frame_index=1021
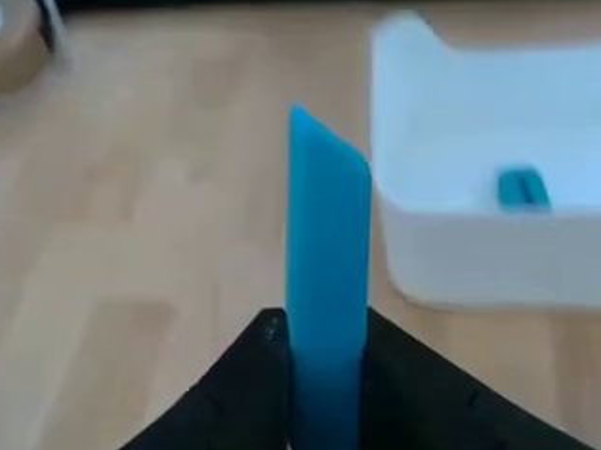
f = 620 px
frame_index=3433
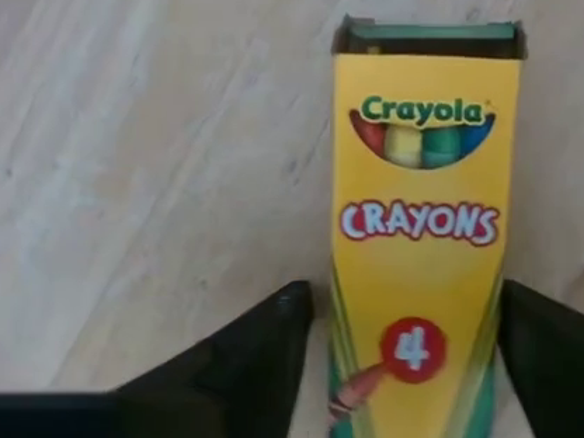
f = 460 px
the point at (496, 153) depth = 3.2 inches
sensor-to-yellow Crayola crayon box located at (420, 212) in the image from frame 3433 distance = 3.3 inches
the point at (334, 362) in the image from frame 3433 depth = 3.7 inches
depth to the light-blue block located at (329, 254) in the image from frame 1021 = 3.4 inches
